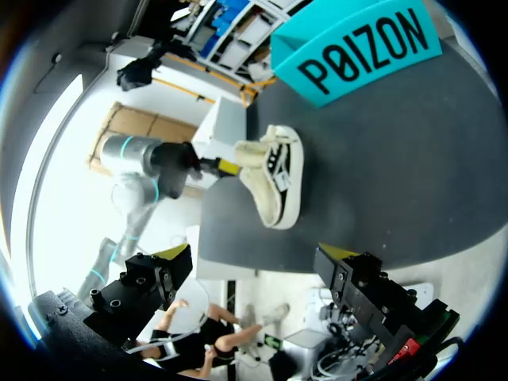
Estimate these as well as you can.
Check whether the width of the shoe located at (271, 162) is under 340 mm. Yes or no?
Yes

